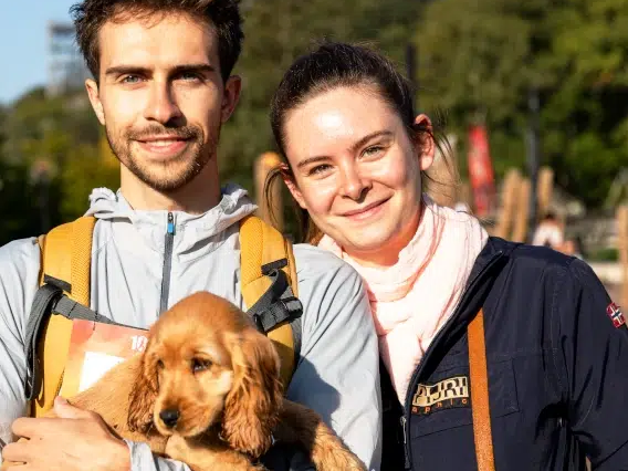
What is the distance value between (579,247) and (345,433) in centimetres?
2474

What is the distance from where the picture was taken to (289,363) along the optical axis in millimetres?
3461

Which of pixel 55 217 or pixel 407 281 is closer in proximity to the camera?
pixel 407 281

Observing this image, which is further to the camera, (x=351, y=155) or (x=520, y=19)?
(x=520, y=19)

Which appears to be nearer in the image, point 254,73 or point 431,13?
point 254,73

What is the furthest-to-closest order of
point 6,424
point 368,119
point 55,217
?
1. point 55,217
2. point 368,119
3. point 6,424

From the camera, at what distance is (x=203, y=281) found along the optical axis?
3.64 m

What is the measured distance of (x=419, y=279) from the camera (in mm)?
3969

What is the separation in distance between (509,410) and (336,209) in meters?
0.96

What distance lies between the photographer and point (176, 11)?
3797mm

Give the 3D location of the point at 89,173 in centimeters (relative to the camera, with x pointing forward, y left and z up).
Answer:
(5267, 1120, 311)

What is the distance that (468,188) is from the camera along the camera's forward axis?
3653 cm

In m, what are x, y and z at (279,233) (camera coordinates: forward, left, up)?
(3.75, 0.12, 0.01)

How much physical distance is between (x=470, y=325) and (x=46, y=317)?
148 centimetres

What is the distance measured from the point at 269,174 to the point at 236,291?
3.82 ft

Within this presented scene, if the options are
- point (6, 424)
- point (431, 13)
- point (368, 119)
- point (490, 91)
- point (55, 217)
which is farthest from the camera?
point (431, 13)

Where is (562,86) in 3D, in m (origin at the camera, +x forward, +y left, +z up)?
(71.76, -16.49, 9.89)

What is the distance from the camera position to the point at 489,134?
71.7 metres

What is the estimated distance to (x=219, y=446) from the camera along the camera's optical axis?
316 cm

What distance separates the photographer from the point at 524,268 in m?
3.90

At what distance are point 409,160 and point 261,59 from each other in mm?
50300

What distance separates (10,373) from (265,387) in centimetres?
90

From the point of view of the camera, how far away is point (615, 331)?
3.75 meters
